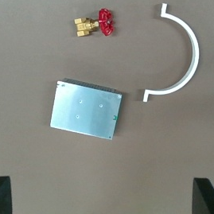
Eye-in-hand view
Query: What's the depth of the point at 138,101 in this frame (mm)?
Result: ~651 millimeters
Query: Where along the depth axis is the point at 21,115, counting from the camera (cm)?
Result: ~67.9 centimeters
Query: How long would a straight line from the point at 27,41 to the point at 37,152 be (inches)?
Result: ~9.6 inches
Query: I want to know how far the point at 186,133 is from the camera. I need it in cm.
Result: ~66.4 centimeters
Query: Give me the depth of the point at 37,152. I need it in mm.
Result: ~702 millimeters
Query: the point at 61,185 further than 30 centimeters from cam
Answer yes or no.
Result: Yes
